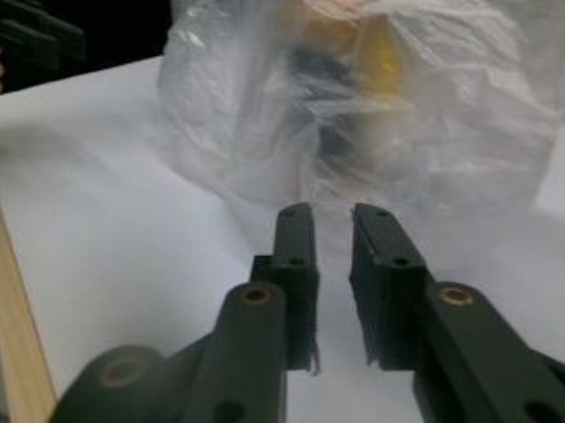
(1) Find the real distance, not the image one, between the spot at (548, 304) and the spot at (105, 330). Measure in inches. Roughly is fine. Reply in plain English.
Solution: The straight-line distance between the spot at (548, 304) and the spot at (105, 330) is 9 inches.
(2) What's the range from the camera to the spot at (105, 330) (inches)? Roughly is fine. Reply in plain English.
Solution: The spot at (105, 330) sits 8 inches from the camera.
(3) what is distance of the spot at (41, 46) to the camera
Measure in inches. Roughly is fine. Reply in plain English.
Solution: The distance between the lens and the spot at (41, 46) is 12 inches.
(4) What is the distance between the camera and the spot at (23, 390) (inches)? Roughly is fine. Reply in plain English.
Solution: The spot at (23, 390) lies at roughly 7 inches from the camera.
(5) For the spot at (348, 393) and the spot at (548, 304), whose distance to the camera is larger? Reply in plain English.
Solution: In terms of distance to the camera, between the spot at (348, 393) and the spot at (548, 304) the larger belongs to the spot at (548, 304).
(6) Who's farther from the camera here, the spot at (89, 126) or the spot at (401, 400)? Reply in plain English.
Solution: Of the spot at (89, 126) and the spot at (401, 400), the camera is farther from the spot at (89, 126).
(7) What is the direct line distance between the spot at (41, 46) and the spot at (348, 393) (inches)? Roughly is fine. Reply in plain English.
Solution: The spot at (348, 393) lies at a distance from the spot at (41, 46) of about 13 inches.
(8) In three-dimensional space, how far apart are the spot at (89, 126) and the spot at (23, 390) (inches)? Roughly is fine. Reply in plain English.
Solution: The straight-line distance between the spot at (89, 126) and the spot at (23, 390) is 12 inches.
